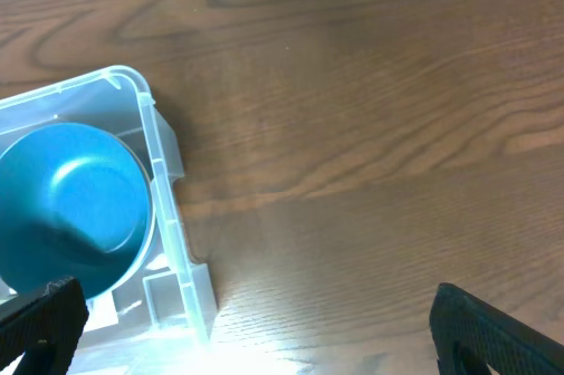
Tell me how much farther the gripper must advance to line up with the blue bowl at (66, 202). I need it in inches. The blue bowl at (66, 202): 10.8 inches.
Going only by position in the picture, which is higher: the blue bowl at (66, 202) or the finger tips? The blue bowl at (66, 202) is higher in the picture.
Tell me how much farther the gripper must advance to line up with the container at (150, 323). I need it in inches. The container at (150, 323): 9.2 inches.
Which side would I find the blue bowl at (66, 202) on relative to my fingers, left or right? I'd say left.
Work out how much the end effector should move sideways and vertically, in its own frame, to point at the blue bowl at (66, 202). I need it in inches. It's 8.1 inches left and 4.7 inches down.
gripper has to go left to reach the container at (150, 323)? yes
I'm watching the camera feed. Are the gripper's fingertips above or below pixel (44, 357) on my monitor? The gripper's fingertips appear above pixel (44, 357) in the picture.
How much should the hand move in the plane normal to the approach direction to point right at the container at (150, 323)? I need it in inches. You'd move 4.7 inches left and 9.9 inches down.
